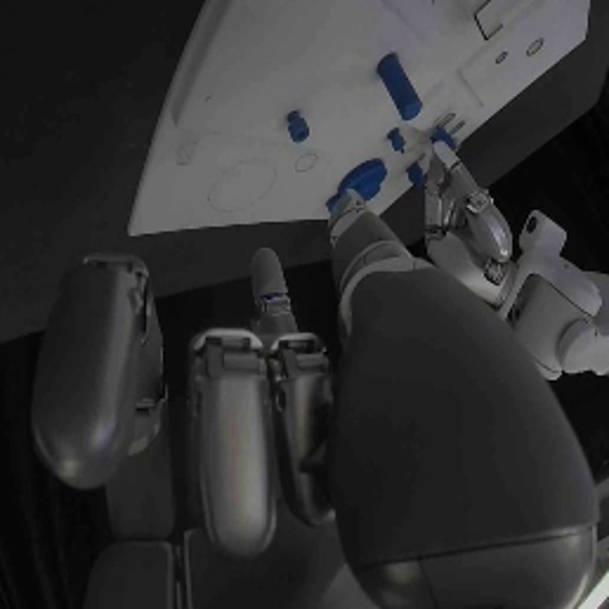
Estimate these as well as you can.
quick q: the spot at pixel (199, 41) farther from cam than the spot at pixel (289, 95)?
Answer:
No.
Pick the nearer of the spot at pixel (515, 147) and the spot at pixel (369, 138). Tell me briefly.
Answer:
the spot at pixel (369, 138)
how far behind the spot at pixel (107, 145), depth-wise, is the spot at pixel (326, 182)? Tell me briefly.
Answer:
By about 165 mm.
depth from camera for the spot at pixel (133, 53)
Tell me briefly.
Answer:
That's 131 mm.
